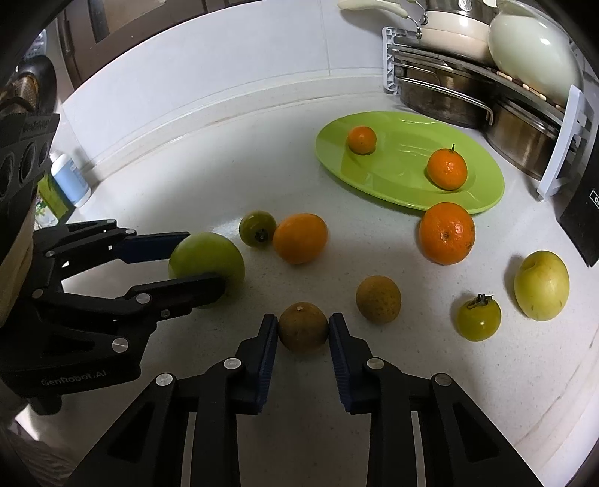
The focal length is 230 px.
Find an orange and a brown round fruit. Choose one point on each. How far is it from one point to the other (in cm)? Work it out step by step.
Orange: at (446, 232), depth ~ 12.6 cm
Brown round fruit: at (302, 323), depth ~ 11.1 cm
Offset across the image ~ 10.3 cm
Depth offset = 12.6 - 11.1 = 1.5 cm
Distance = sqrt(offset across the image**2 + depth offset**2) = sqrt(10.3**2 + 1.5**2) = 10.4 cm
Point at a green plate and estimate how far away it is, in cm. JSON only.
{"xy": [392, 173], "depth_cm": 20.9}
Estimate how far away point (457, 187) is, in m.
0.172
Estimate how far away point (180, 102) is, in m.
0.343
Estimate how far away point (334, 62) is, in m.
0.352
